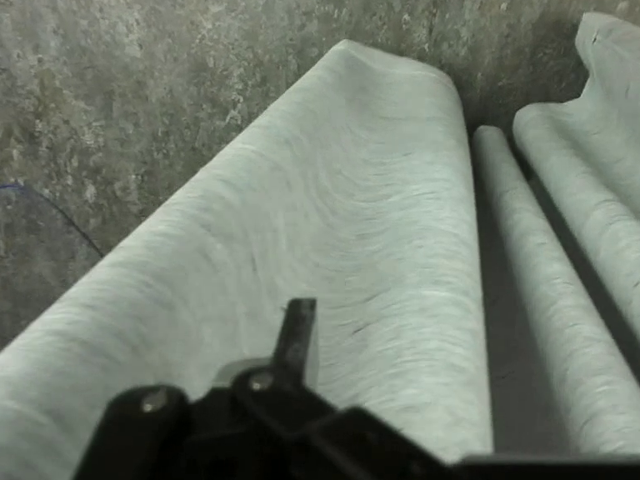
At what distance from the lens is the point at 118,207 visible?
1.491 m

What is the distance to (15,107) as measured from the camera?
1446mm

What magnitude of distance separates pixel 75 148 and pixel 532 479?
1.512 meters

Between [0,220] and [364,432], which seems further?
[0,220]

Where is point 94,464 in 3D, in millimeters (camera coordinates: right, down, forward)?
(-34, 34, 96)

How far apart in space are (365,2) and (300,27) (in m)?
0.145

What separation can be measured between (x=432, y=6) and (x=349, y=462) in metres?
1.276

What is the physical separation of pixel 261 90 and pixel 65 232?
2.004ft

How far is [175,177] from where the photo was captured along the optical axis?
1.444m

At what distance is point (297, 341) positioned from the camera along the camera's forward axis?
0.134 metres

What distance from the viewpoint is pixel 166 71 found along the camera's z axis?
1.363m

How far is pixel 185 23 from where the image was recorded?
4.338 ft

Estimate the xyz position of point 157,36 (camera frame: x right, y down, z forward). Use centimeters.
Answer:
(-34.6, -43.8, 134.0)

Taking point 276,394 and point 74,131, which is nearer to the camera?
point 276,394

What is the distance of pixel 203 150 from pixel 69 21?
38.6 cm

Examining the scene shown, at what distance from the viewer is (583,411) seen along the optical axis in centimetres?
37.4

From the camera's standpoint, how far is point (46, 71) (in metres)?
1.403

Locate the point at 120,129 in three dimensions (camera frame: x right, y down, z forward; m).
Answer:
(-0.451, -0.251, 1.424)

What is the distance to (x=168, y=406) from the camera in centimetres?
10.9

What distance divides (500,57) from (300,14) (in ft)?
1.398

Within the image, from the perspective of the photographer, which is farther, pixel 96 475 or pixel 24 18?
pixel 24 18
